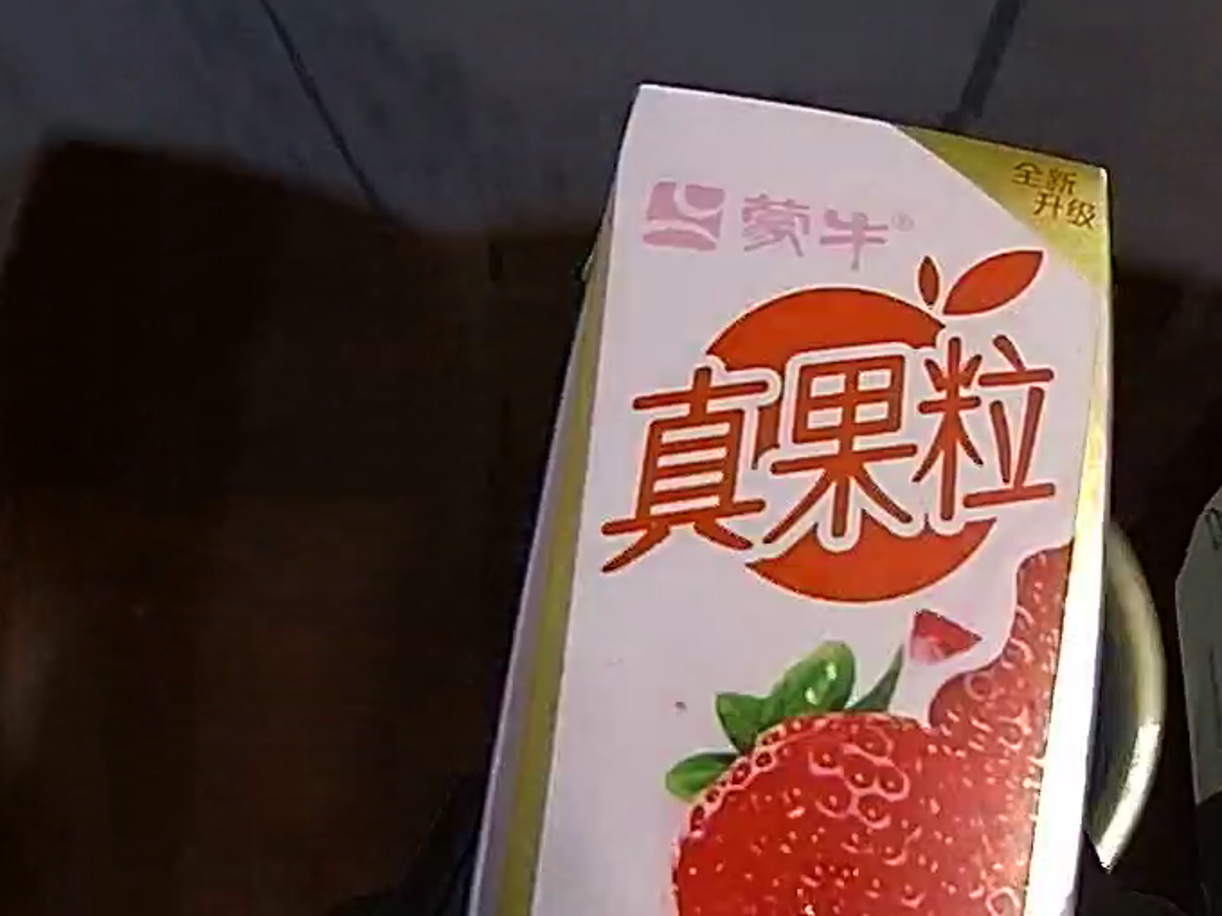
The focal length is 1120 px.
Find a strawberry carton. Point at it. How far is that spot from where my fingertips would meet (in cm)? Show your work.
Where the fingertips would meet: at (735, 811), depth ≈ 13.1 cm
Strawberry carton: at (778, 861), depth ≈ 8.5 cm
Ahead = object depth − fingertip depth = 8.5 − 13.1 = -4.6 cm
Right of the fingertips ≈ 0.3 cm
Down from the fingertips ≈ -0.8 cm
Distance = √(ahead² + right² + down²) = √((-4.6)² + 0.3² + (-0.8)²) = 4.7 cm
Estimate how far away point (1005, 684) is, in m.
0.091
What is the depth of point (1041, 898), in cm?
8.6
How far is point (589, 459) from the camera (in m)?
0.093
